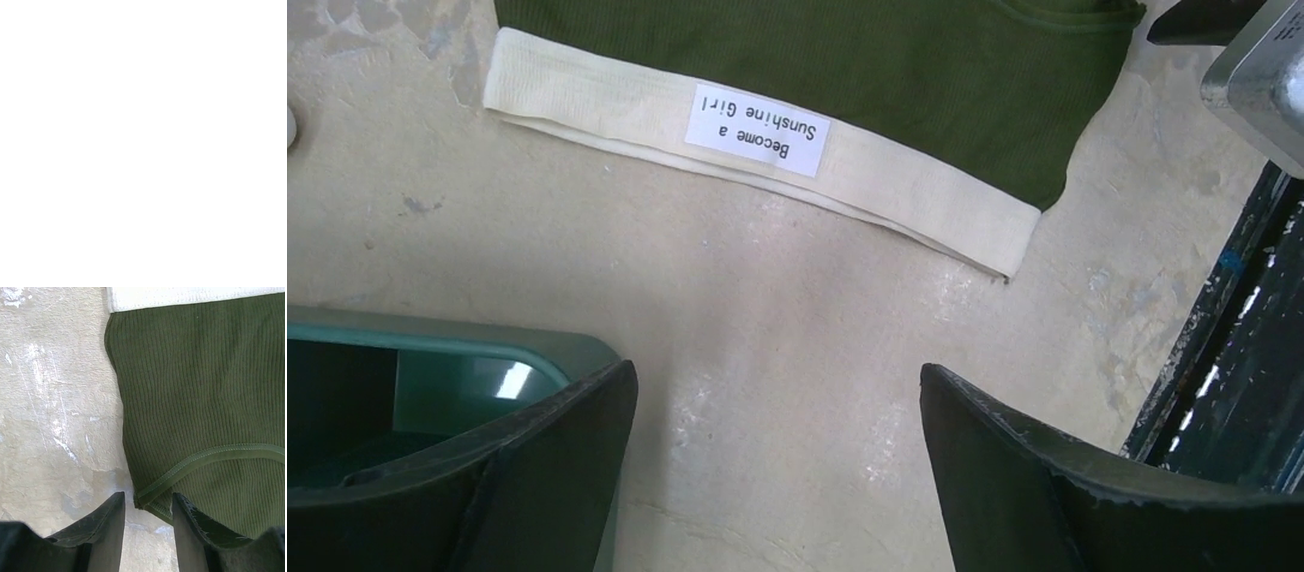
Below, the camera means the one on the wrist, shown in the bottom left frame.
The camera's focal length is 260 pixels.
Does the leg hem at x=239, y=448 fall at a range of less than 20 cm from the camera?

yes

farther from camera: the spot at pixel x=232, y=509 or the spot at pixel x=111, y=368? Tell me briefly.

The spot at pixel x=232, y=509 is more distant.

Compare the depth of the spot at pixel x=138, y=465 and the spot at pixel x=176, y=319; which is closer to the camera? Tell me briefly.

Closer: the spot at pixel x=176, y=319

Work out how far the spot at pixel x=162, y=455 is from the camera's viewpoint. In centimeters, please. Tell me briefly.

Roughly 15.4 cm from the viewpoint.

